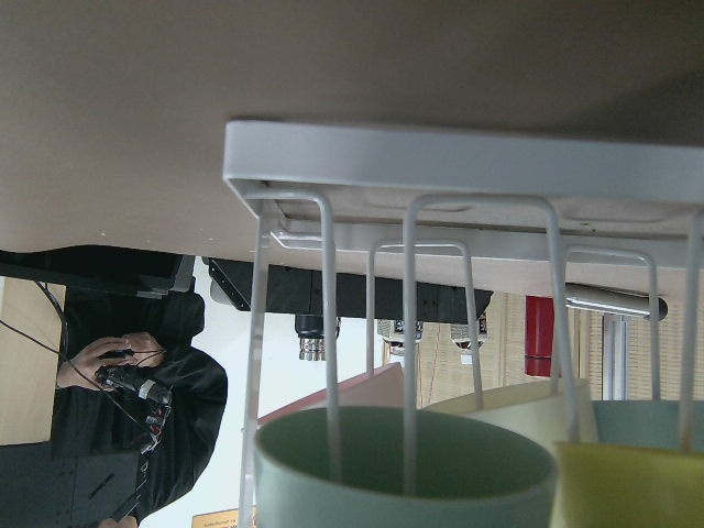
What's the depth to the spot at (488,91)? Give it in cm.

10.6 cm

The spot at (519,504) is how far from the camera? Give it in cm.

10.2 cm

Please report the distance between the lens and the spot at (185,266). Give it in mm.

484 mm

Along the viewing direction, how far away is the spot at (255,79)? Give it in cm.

10.6 cm

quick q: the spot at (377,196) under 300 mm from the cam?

Yep

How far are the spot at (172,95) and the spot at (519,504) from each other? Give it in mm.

114 mm

